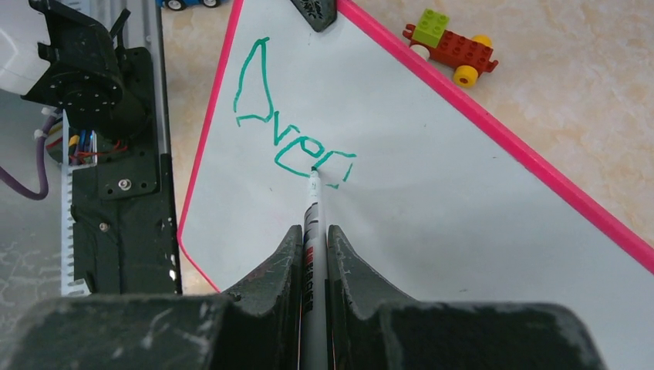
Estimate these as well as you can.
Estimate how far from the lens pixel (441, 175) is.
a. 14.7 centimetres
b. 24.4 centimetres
a

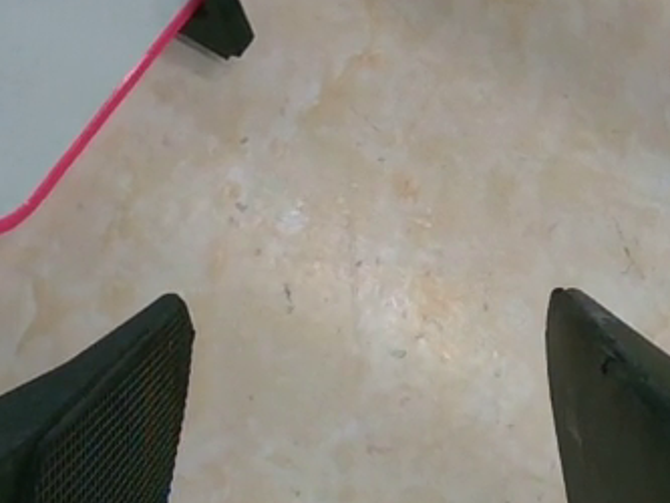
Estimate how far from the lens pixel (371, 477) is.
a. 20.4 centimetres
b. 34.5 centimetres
b

